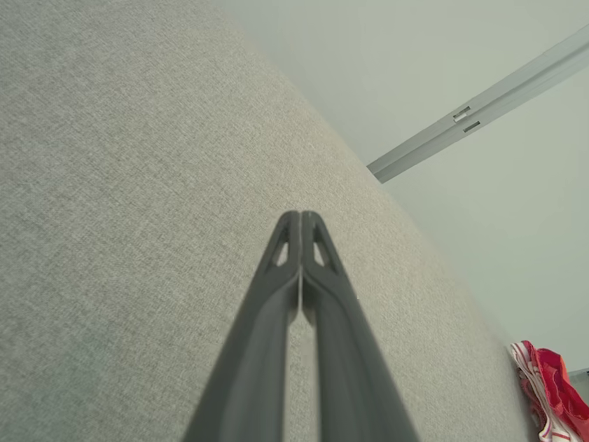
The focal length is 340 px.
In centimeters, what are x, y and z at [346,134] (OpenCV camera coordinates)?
(11.9, -20.1, 77.6)

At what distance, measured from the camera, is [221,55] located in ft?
1.02

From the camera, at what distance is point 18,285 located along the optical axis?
0.13 metres

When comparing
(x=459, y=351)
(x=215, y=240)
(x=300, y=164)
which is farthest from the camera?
(x=459, y=351)

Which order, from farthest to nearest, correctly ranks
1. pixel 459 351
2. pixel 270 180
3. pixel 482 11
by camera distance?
pixel 482 11
pixel 459 351
pixel 270 180

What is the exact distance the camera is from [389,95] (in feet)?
2.31

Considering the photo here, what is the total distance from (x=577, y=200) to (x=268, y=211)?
853 millimetres

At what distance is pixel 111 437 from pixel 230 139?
0.640ft

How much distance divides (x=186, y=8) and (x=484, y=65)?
57.6 centimetres

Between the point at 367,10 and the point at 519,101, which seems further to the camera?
the point at 519,101

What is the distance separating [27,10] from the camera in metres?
0.18

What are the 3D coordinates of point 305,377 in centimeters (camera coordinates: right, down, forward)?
(0.7, 9.7, 21.6)

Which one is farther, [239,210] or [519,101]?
[519,101]

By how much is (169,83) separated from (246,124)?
0.07 metres

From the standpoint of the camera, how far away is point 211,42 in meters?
0.31

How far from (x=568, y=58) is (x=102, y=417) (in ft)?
2.73

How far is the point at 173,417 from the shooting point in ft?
0.51

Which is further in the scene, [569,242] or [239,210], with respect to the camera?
[569,242]

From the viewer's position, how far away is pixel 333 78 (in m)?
0.70

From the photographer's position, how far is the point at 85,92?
0.19 metres

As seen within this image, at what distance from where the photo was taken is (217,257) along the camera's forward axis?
20.4cm

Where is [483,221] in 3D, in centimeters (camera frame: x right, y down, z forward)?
(47.7, 0.1, 86.2)

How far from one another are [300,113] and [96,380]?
32.1 centimetres
